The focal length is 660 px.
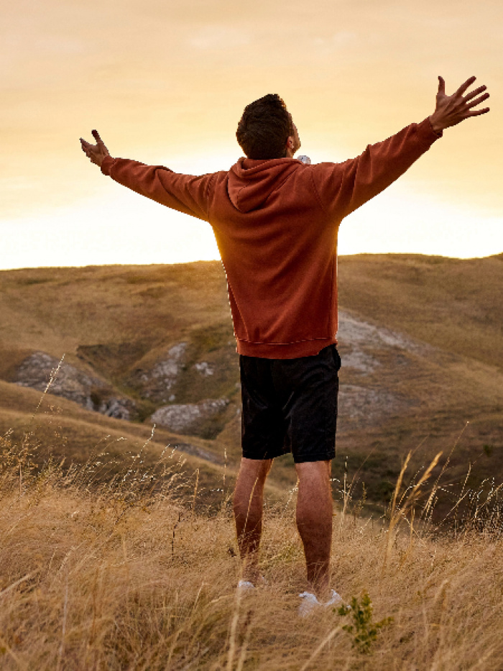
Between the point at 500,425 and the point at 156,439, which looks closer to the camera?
the point at 156,439

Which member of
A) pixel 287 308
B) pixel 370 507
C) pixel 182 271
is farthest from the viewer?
pixel 182 271

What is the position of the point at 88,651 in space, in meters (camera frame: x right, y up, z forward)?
(-0.54, -1.04, 2.16)

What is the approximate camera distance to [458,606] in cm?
316

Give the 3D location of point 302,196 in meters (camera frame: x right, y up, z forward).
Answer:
(0.24, 0.67, 3.18)

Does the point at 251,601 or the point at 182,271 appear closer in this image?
the point at 251,601

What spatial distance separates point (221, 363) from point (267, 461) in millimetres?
32705

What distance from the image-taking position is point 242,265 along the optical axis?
350 centimetres

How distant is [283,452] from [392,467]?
2058cm

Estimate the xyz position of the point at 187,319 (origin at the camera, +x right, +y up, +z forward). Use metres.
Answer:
(-4.38, 1.08, 44.91)

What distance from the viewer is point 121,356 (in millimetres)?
40375

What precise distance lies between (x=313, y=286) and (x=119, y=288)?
5327cm

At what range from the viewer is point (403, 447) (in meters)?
25.0

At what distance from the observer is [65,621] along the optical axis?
7.15ft

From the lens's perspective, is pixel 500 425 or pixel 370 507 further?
pixel 500 425

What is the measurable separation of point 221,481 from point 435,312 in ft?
122

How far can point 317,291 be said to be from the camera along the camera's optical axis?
3291 mm

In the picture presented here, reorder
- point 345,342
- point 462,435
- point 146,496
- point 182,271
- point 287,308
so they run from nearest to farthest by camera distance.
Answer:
point 287,308 → point 146,496 → point 462,435 → point 345,342 → point 182,271

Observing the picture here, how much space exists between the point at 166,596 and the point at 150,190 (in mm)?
2174

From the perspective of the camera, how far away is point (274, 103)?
10.9 feet

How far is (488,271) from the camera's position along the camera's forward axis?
60.1m

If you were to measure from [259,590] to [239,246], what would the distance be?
1730 millimetres

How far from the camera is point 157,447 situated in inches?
605
